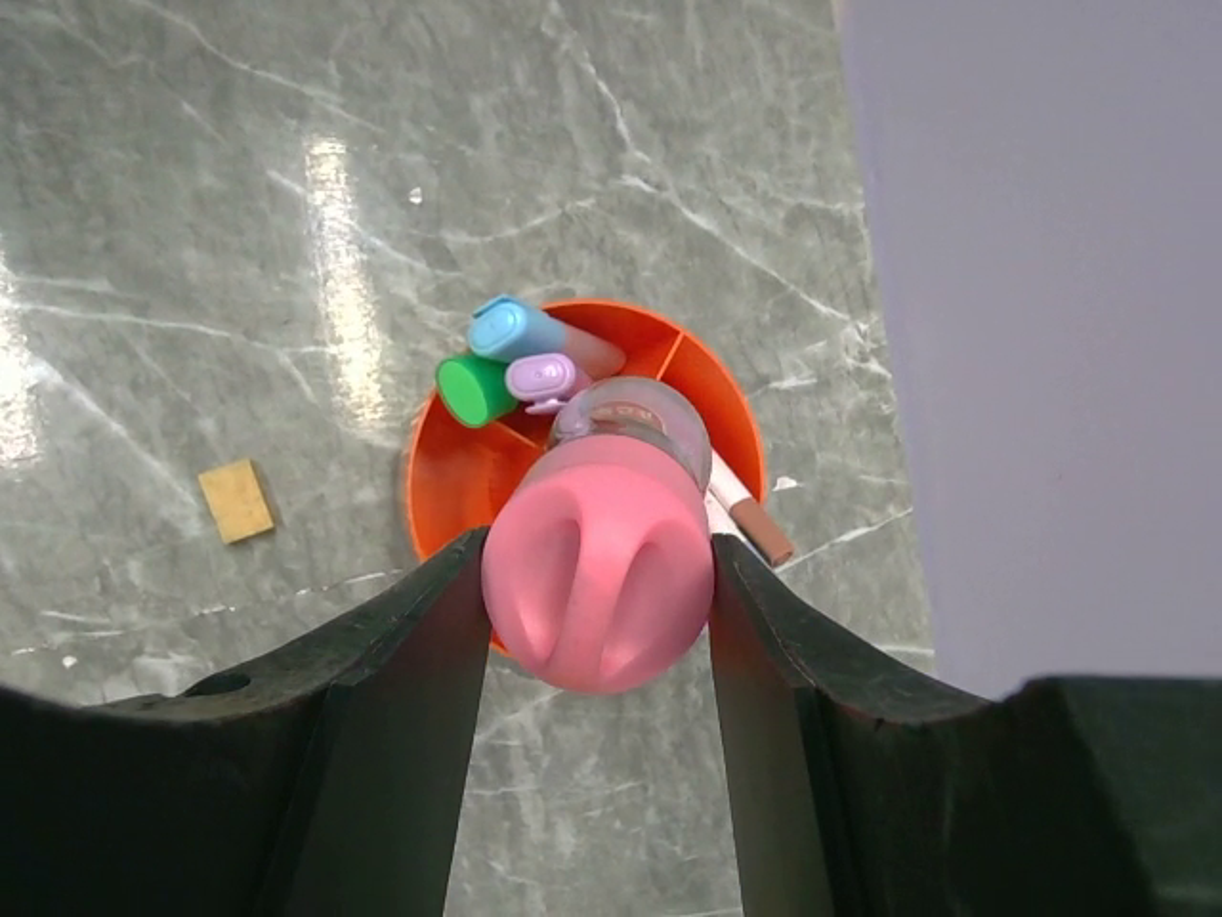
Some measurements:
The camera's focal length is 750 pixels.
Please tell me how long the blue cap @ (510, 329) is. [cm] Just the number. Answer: 3.2
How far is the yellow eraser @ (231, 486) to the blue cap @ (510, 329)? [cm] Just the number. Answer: 16.0
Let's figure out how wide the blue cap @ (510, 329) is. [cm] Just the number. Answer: 1.9
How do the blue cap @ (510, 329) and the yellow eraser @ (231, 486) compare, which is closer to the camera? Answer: blue cap
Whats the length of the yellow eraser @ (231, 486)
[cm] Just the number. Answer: 3.1
